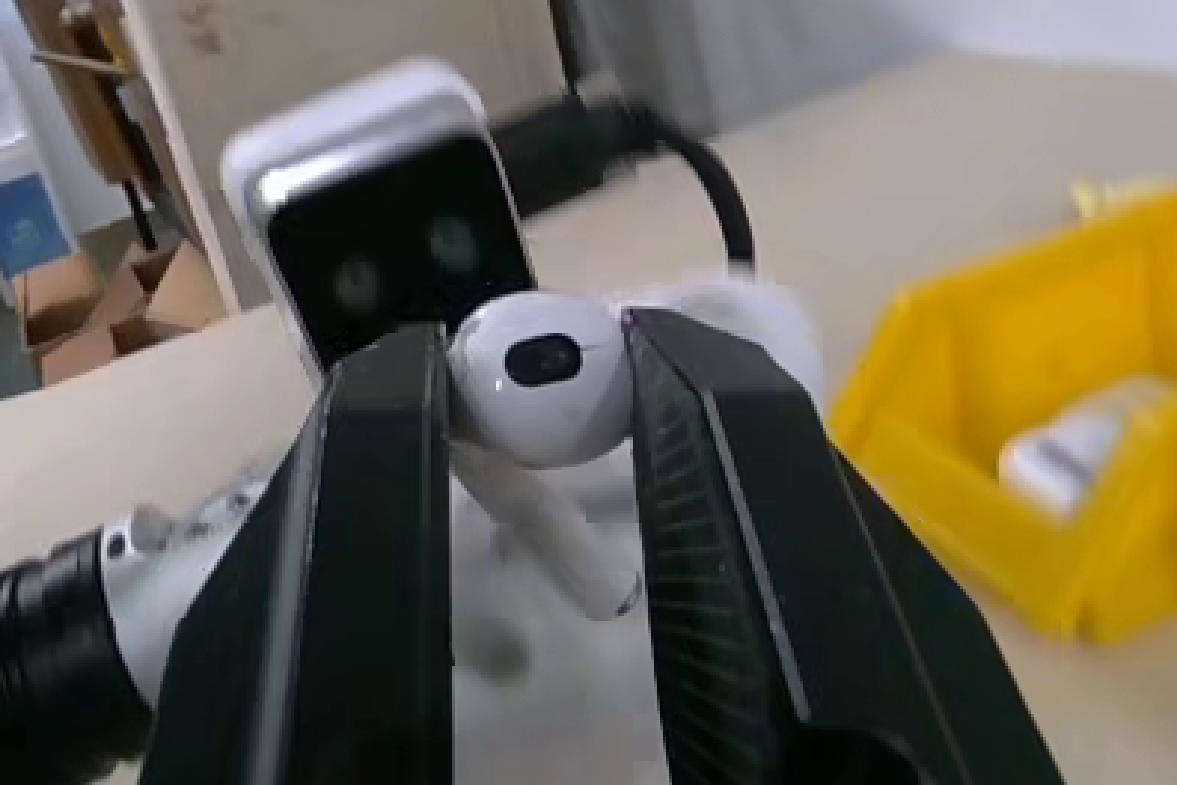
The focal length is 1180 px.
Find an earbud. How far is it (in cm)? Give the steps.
Location: (539, 361)
Endpoints: (529, 292), (553, 466)
Span in pixels = sqrt((553 - 529)**2 + (466 - 292)**2) = 176 px
True span ~ 1.6 cm
Distance = focal length * true span / span in pixels = 1180 * 1.6 / 176 = 10.7 cm
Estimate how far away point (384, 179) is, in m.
0.191
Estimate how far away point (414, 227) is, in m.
0.193
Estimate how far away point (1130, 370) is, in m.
0.455
